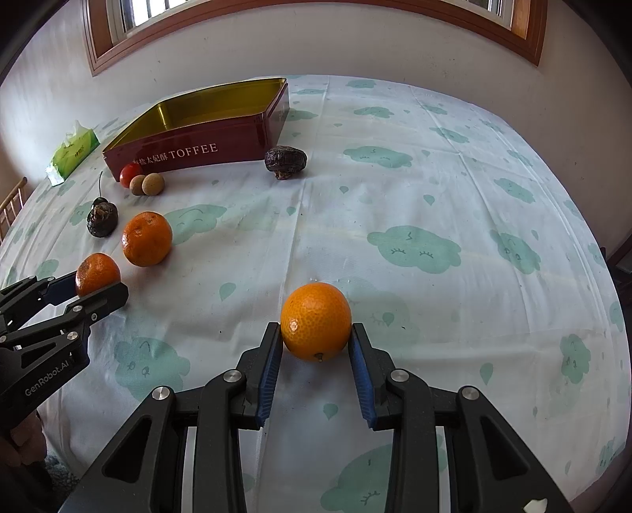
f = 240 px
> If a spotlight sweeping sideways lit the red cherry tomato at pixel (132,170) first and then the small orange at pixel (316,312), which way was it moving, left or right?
Right.
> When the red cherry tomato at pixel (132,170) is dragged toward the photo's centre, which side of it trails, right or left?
Left.
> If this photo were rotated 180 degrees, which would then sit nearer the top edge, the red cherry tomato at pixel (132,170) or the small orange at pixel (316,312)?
The small orange.
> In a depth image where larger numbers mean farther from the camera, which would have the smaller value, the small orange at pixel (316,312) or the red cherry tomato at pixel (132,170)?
The small orange.
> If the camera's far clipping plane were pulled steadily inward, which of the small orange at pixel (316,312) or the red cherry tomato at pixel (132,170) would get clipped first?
The red cherry tomato.
